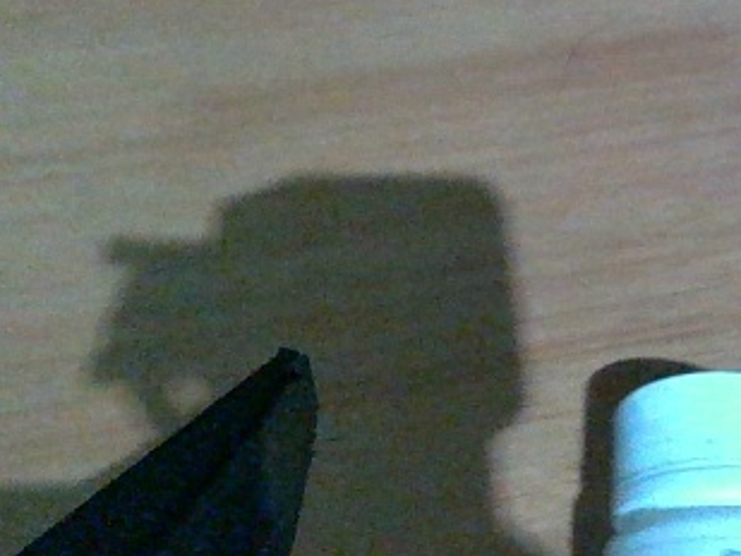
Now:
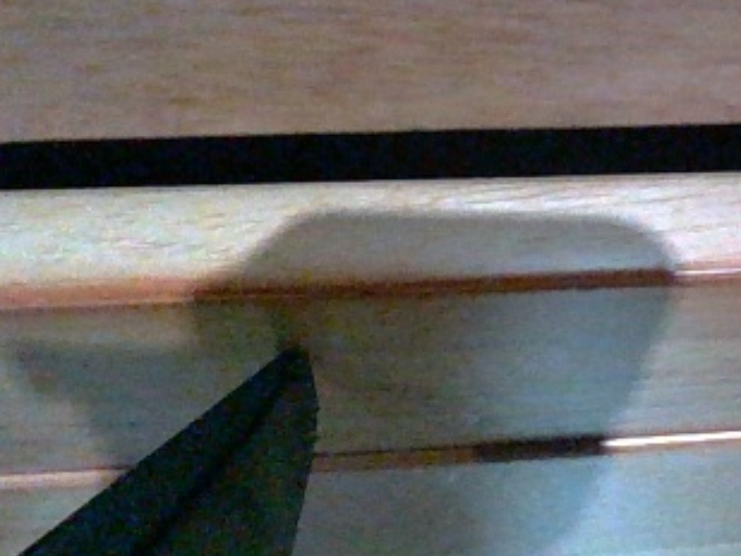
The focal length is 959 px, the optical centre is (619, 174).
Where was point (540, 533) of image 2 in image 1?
out of view
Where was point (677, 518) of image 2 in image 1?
out of view
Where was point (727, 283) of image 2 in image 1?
out of view
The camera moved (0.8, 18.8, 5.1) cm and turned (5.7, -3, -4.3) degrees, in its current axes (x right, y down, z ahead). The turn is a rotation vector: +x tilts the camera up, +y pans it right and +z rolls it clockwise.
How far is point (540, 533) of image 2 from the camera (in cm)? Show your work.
Match in image 1: out of view, so can't triangulate
Depth ≈ 14.3 cm
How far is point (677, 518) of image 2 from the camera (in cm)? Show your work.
Match in image 1: out of view, so can't triangulate
Depth ≈ 14.5 cm
